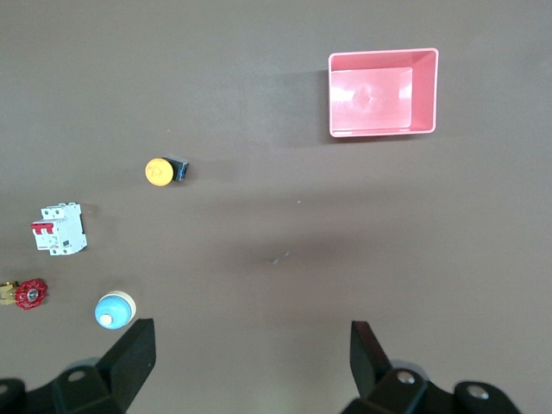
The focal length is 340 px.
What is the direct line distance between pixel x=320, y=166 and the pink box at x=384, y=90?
0.150 meters
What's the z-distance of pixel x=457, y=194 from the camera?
0.542 meters
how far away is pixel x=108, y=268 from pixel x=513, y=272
0.703 meters
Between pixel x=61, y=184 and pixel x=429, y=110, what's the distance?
0.587 meters
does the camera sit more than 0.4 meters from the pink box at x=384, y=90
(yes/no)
Yes
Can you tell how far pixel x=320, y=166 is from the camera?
0.538 meters
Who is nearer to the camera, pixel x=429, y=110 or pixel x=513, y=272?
Pixel x=429, y=110
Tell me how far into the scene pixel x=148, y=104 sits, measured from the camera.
0.524 meters
